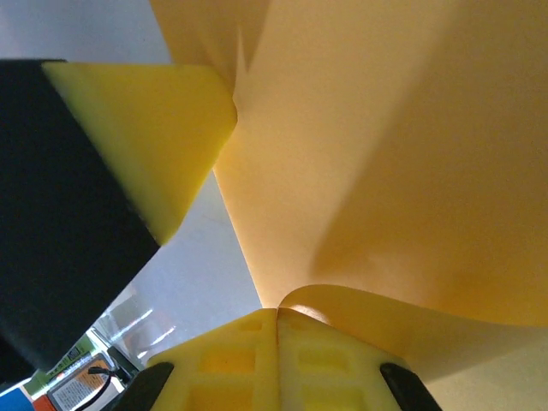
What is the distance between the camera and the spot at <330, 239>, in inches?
3.4

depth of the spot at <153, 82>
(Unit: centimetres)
6.2

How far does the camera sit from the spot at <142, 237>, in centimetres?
6.2

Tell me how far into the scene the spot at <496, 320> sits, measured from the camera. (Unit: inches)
2.6

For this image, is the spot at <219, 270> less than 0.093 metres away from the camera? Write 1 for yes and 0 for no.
0

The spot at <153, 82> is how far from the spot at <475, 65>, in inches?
2.1

